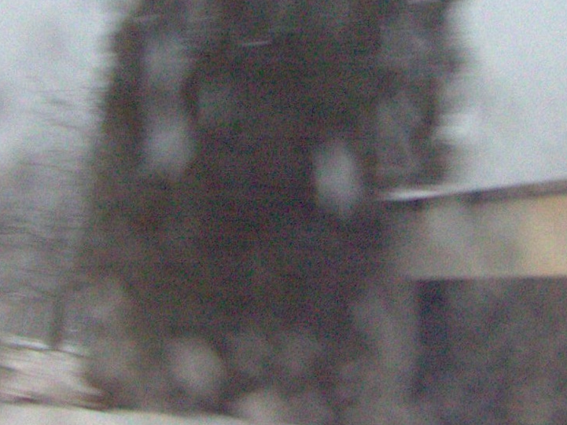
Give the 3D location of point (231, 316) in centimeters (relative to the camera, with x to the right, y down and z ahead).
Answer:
(-58, 113, 867)

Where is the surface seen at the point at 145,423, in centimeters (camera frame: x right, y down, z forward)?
(-144, 211, 791)

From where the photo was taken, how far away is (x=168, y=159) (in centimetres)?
848

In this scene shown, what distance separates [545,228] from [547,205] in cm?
26

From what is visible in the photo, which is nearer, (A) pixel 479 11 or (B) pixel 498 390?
(A) pixel 479 11

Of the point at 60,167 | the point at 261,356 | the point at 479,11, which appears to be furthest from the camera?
the point at 60,167

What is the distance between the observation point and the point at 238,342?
8.62 meters

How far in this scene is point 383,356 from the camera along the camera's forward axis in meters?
10.3

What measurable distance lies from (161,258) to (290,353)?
1867mm

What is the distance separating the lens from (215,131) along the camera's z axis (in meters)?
8.58

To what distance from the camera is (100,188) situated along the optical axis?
904cm

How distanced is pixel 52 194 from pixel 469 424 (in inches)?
370

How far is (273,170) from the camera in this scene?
8474 mm

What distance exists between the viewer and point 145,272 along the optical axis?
28.0 feet

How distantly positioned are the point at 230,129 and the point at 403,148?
2.16 meters

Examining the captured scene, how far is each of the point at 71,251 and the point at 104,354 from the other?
7.33 m

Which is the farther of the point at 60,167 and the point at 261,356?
the point at 60,167

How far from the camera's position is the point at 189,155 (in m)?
8.38

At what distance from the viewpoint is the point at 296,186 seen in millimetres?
8955

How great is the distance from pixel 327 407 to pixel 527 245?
3018 mm

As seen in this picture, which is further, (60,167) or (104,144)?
(60,167)

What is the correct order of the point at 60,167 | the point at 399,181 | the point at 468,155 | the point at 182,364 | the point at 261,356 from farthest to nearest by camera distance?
the point at 60,167
the point at 468,155
the point at 399,181
the point at 261,356
the point at 182,364

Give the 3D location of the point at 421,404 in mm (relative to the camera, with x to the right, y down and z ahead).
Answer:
(1780, 2383, 9820)
